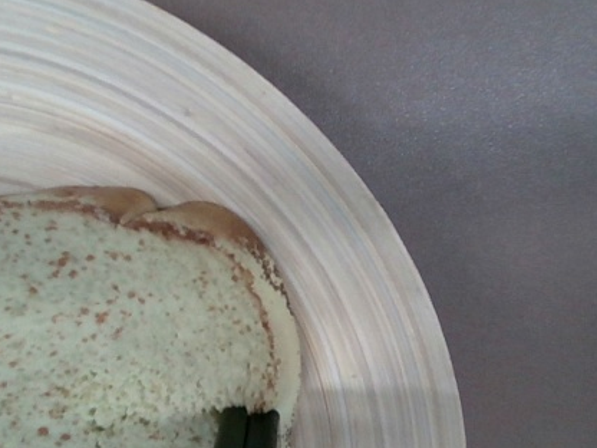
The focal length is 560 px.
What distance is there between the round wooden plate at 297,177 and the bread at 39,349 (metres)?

0.084 metres

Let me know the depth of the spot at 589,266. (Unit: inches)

7.8 inches

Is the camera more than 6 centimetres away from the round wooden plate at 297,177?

yes

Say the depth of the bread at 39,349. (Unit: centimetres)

14.8 centimetres

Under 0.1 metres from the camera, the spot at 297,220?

no

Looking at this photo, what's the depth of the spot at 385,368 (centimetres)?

15.9 centimetres

